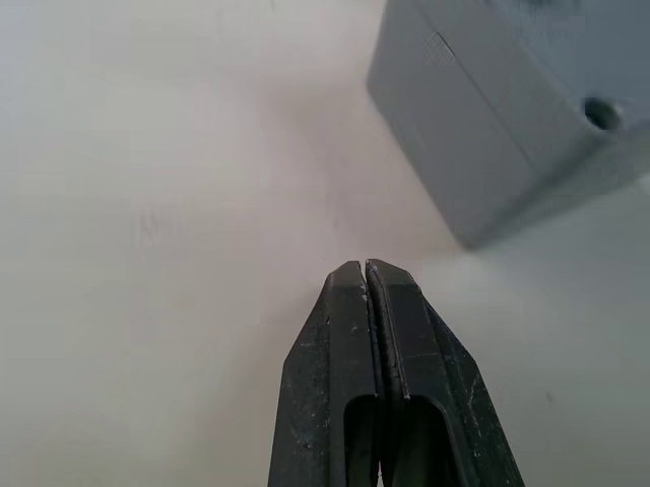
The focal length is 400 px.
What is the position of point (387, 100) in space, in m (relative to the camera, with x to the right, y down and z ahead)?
(0.019, -0.044, 0.125)

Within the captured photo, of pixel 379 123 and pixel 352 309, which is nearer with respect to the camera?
pixel 352 309

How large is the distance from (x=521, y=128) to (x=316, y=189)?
0.060 m

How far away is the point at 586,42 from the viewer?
7.2cm

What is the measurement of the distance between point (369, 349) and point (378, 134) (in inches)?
3.42

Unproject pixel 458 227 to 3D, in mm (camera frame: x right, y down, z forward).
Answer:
(38, -4, 116)

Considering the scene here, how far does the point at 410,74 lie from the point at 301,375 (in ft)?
0.279

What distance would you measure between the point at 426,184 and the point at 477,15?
51 millimetres

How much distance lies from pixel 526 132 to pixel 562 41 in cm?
1.7

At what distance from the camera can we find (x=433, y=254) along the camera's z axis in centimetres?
11.7

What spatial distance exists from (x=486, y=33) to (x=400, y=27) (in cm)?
3.1

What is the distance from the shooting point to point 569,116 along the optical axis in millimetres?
70

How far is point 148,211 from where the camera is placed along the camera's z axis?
11.5 centimetres

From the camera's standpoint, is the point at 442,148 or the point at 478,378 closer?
the point at 478,378

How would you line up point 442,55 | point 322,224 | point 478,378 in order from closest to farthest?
point 478,378 → point 442,55 → point 322,224

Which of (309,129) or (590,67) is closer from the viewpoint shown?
(590,67)

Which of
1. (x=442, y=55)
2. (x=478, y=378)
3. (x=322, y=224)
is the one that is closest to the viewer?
(x=478, y=378)

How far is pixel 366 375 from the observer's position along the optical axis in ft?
0.198

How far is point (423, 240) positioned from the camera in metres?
0.119

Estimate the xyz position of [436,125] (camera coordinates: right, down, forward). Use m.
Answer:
(0.029, -0.031, 0.105)

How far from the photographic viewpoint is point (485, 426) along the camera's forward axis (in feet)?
0.184

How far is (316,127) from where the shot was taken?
0.430ft

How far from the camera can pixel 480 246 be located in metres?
0.118
